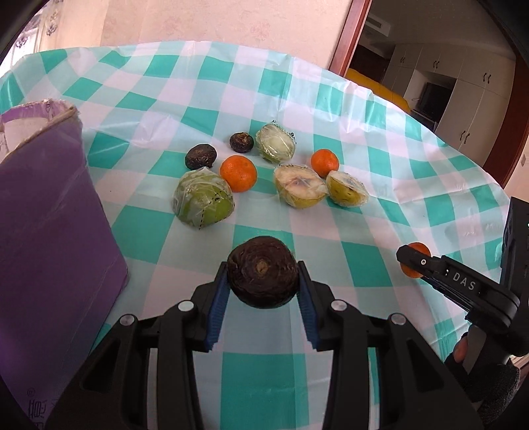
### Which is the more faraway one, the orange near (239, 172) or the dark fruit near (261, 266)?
orange

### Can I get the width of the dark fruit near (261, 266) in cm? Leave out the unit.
3.8

